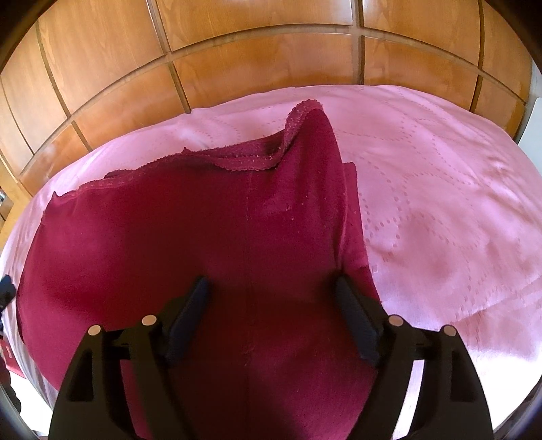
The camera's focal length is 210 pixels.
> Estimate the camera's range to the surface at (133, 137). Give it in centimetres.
31.7 cm.
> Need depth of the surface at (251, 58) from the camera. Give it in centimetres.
30.2 cm.
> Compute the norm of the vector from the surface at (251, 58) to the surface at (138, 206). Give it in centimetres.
34.8 cm.
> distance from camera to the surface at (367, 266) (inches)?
4.5 in.
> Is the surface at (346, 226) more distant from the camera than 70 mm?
Yes.
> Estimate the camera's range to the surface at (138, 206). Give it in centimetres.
15.4 cm.
